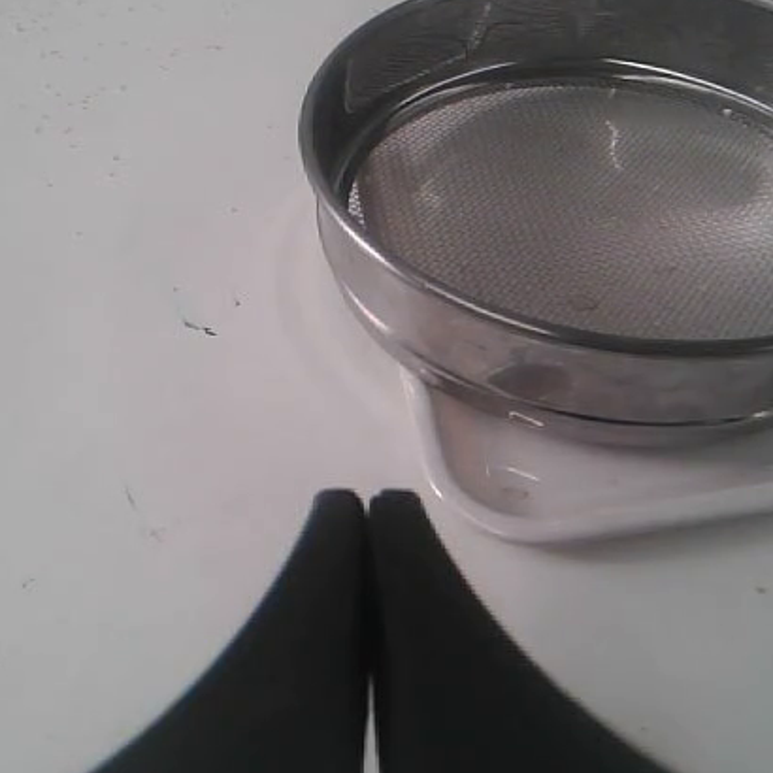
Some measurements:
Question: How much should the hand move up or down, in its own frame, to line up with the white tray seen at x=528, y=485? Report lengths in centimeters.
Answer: down: 7.0 centimeters

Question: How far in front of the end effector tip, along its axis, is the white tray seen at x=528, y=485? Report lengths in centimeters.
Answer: roughly 13.4 centimeters

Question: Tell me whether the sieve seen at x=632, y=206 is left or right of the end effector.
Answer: right

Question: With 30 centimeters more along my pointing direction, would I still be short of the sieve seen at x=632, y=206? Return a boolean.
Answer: false

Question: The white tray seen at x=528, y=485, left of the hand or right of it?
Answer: right

